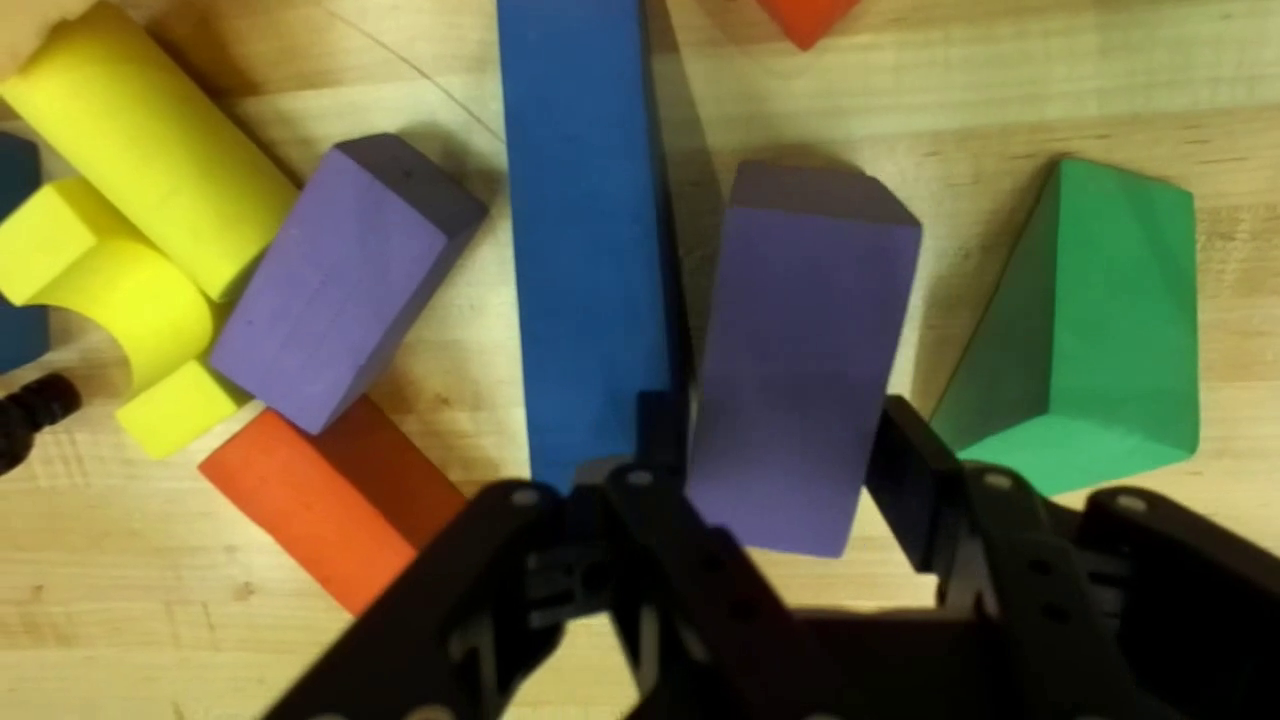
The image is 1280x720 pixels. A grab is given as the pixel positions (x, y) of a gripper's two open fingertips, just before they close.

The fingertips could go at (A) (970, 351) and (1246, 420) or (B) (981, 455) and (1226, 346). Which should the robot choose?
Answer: A

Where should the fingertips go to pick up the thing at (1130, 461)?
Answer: [[982, 370], [1214, 437]]

